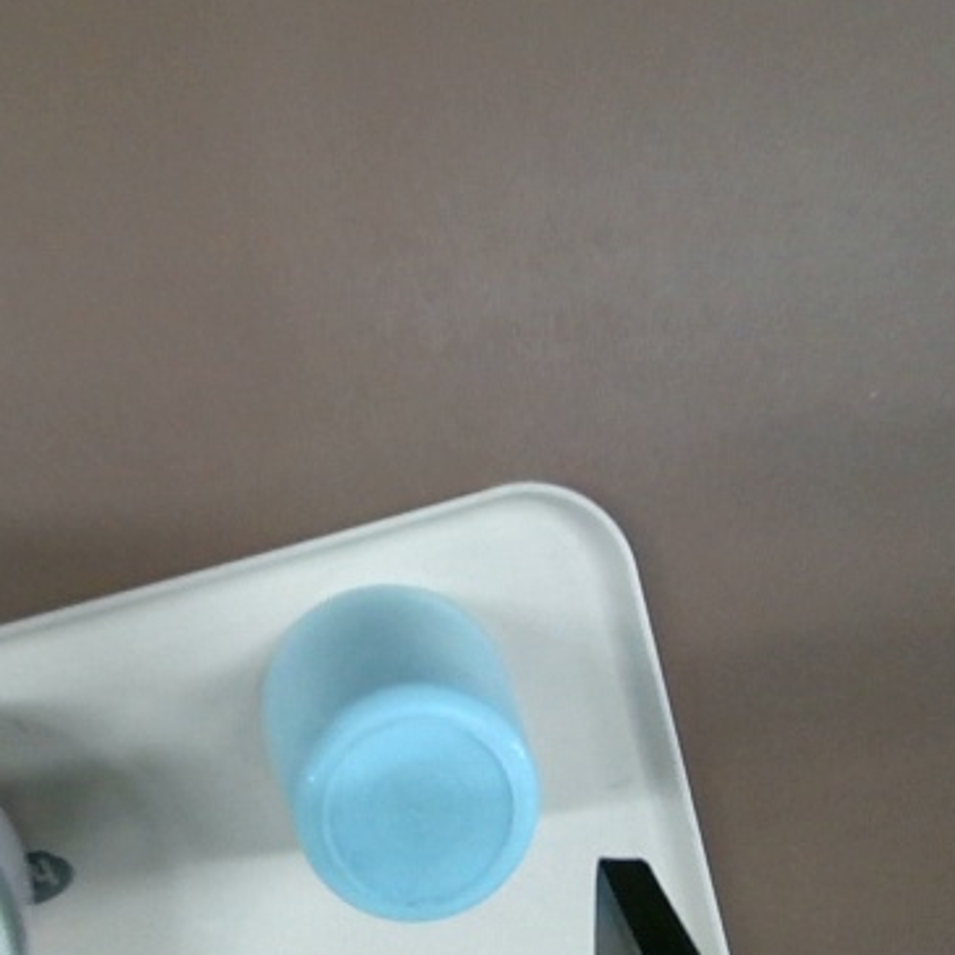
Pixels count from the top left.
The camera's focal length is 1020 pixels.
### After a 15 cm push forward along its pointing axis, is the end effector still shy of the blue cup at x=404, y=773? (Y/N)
N

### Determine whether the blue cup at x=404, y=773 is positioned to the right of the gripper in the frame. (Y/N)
Y

